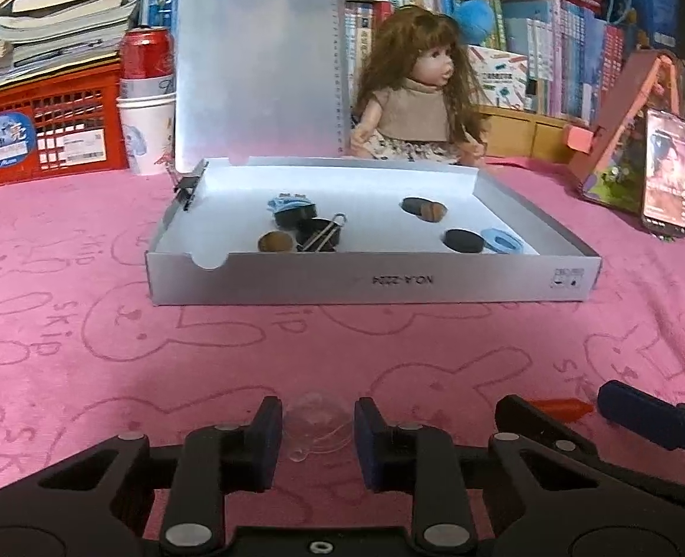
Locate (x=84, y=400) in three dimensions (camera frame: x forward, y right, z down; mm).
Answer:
(171, -118, 55)

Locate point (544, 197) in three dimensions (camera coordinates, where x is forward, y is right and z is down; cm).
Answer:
(53.2, 26.7, -10.9)

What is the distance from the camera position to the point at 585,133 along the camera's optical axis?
54.1cm

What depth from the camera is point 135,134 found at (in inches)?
18.12

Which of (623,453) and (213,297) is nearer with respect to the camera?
(623,453)

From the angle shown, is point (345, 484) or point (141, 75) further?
point (141, 75)

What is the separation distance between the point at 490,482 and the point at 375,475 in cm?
2.7

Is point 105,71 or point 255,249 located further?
point 105,71

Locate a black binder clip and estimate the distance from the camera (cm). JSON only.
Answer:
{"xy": [316, 236], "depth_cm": 30.3}

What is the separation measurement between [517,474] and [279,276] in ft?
0.610

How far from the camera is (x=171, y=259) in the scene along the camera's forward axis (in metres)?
0.228

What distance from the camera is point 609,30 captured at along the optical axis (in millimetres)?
640

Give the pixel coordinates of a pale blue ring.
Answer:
(501,239)

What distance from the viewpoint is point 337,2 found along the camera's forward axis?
524 millimetres

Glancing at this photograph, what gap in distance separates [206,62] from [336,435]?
19.06 inches

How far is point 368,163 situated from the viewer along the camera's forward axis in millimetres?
448

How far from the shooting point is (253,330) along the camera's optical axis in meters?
0.231

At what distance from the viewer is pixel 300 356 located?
8.52 inches

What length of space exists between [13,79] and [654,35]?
109.5 centimetres
